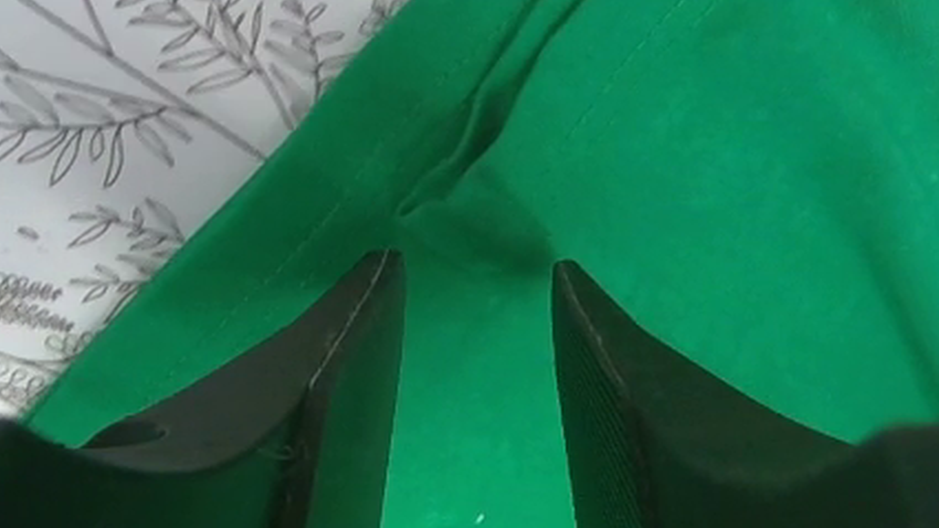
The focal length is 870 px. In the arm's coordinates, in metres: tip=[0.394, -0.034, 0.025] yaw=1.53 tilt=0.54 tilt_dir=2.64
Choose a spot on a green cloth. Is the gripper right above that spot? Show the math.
Green cloth: at (739, 67)
Where the gripper would land: (456, 253)
Gap right in the picture ≈ 0.050 m
Gap up in the picture ≈ 0.033 m
Picture right, in the arm's axes = (cos(yaw), sin(yaw)) = (cos(1.53), sin(1.53)) = (0.041, 0.999)
Picture up, in the arm's axes = (-sin(yaw), cos(yaw)) = (-0.999, 0.041)
Move = gap right × picture right + gap up × picture up = 0.050 × (0.041, 0.999) + 0.033 × (-0.999, 0.041) = (-0.031, 0.051) m
New position = tip + move = (0.394, -0.034) + (-0.031, 0.051) = (0.363, 0.017) m
Distance to move = √((-0.031)² + 0.051²) = 0.060 m
Lined up (within 0.02 m)? 0.060 ≥ 0.02, so no
